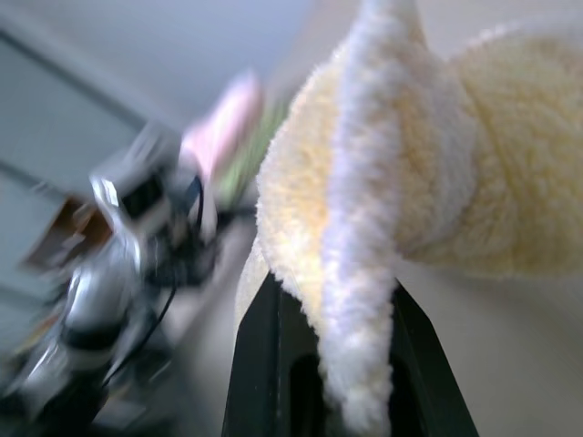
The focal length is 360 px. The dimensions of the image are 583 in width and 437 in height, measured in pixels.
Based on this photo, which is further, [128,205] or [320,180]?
[128,205]

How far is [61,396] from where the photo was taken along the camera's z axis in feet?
1.21

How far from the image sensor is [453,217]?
67mm

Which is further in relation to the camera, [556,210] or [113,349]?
[113,349]

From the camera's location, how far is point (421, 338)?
0.212 feet

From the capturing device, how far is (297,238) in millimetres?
64

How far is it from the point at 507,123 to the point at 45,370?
0.45 meters

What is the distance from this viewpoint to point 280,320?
0.06 m

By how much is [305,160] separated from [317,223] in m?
0.01

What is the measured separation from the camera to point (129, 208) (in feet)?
0.94

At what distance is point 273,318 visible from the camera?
64 millimetres

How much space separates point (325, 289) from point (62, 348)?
401 mm

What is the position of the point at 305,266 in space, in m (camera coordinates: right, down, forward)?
(0.003, 0.009, 0.063)

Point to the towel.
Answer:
(410, 183)

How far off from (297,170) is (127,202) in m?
0.25

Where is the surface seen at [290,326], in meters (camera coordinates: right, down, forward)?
(0.001, 0.019, 0.062)

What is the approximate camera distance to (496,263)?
0.08 metres
